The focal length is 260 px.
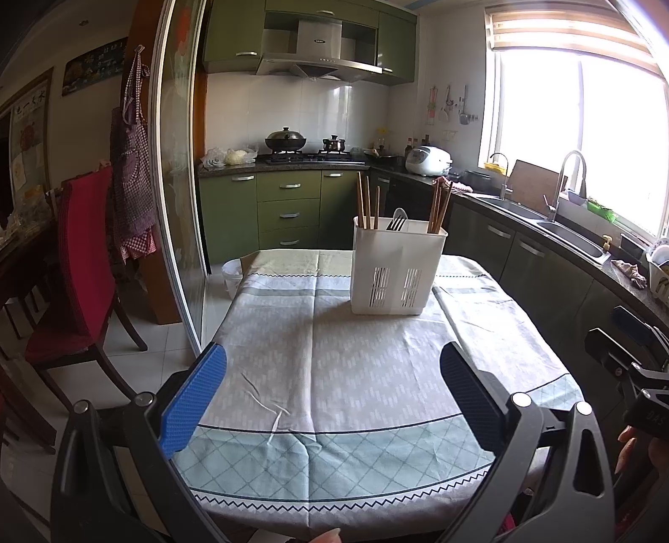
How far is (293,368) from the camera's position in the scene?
1.101 feet

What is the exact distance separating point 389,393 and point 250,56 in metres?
2.02

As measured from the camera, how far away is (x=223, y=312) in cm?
149.2

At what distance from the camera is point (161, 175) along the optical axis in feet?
2.29

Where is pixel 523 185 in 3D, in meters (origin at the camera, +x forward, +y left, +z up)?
(1.204, -1.142, 0.521)

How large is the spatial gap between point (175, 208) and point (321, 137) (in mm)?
1632

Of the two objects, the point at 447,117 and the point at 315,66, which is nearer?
the point at 315,66

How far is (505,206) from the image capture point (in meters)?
1.25

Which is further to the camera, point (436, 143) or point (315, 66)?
point (436, 143)

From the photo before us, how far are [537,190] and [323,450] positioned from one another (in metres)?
1.63

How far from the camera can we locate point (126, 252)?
3.280 ft

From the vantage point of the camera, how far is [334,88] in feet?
6.44

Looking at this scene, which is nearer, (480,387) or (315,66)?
(480,387)

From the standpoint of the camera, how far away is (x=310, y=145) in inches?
85.12

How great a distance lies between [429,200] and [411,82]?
4.601 ft

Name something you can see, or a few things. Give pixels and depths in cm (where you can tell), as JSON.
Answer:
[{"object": "white plastic utensil holder", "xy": [396, 271], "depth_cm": 40.1}, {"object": "spoon", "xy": [397, 223], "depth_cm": 41.2}, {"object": "sink", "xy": [563, 233]}, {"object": "glass sliding door", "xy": [179, 187]}, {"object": "red chair", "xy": [77, 271]}, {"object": "stove", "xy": [310, 155], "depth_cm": 186.1}]

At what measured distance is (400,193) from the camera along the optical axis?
1.60 metres

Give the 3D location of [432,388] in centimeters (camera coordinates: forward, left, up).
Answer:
(31.0, -13.3, -15.9)
